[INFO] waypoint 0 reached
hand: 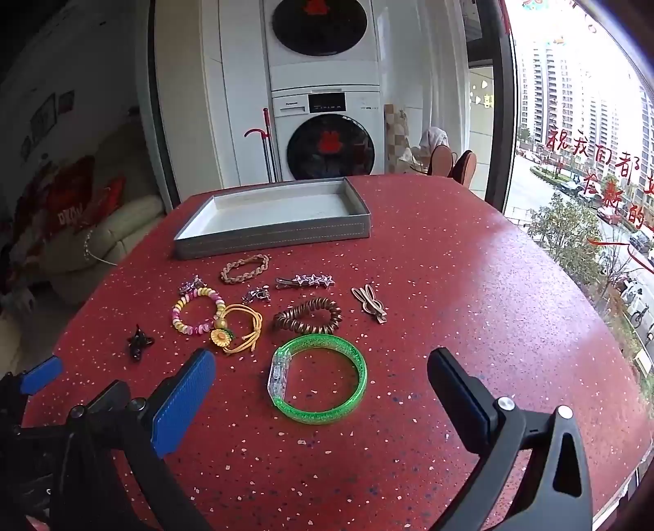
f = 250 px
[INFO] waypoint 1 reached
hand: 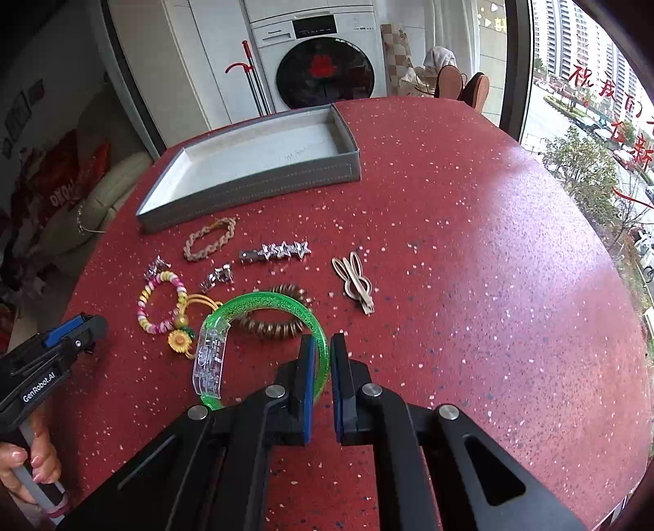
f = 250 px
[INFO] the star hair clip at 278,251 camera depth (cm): 21
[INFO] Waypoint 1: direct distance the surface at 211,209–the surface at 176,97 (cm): 99
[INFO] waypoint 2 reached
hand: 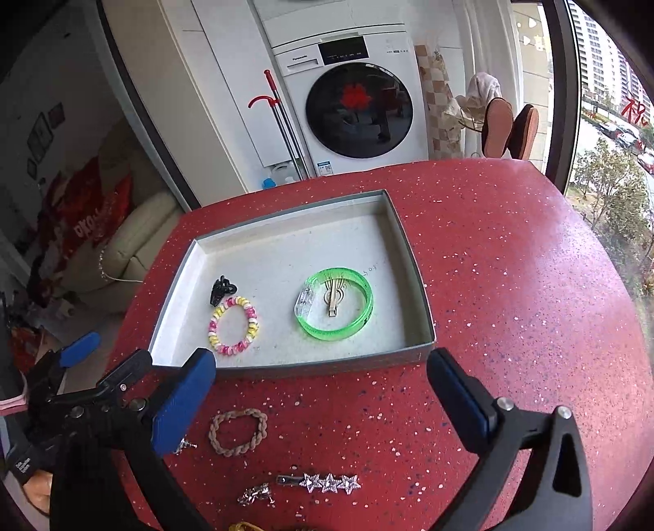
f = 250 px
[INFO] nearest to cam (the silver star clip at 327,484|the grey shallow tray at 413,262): silver star clip
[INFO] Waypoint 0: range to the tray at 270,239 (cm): 34
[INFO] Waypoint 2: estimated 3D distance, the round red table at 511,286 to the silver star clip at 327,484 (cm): 25
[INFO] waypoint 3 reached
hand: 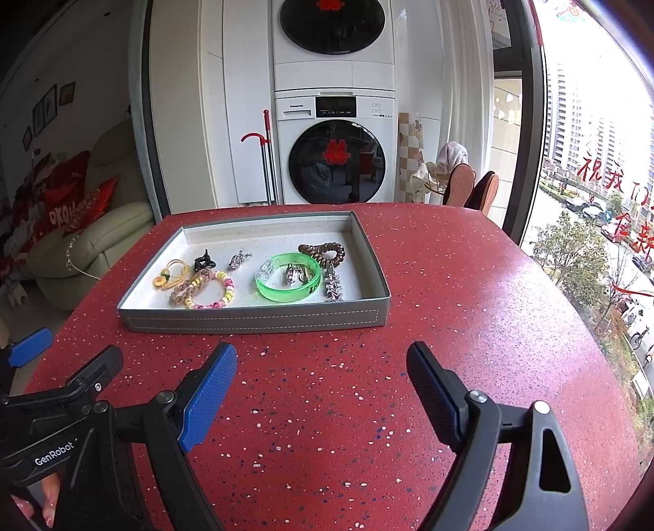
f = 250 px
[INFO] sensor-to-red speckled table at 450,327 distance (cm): 23
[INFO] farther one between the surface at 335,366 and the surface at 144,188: surface at 144,188
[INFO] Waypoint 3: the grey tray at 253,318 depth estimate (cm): 22
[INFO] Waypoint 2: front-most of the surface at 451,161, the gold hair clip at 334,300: gold hair clip at 334,300
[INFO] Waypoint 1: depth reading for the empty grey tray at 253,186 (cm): 26
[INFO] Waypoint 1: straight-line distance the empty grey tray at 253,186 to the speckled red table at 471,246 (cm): 23
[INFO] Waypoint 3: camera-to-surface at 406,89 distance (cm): 104
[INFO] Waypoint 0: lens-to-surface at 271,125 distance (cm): 119
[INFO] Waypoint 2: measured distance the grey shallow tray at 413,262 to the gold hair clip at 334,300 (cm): 8
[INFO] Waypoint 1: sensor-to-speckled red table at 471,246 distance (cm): 19
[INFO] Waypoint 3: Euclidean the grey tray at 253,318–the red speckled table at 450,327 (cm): 19
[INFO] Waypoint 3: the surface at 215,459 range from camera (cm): 13
